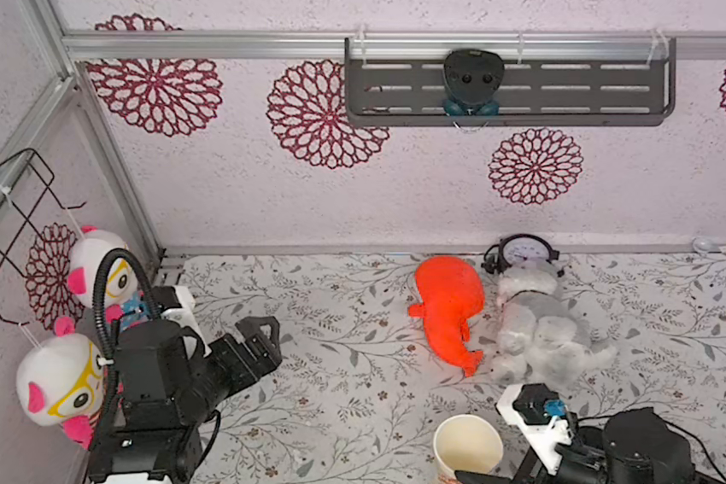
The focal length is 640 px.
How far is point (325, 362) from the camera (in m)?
1.076
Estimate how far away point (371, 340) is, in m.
1.105
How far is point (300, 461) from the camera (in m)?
0.958
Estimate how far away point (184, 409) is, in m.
0.635
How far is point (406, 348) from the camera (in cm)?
109.1
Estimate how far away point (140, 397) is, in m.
0.593
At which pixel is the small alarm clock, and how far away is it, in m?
(512, 248), 1.216 m
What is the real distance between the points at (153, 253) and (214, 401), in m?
0.682
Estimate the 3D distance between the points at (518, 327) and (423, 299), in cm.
19.5
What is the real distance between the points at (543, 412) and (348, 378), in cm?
52.7
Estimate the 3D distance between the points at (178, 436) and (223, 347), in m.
0.143
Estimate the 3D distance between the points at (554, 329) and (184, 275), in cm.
70.2
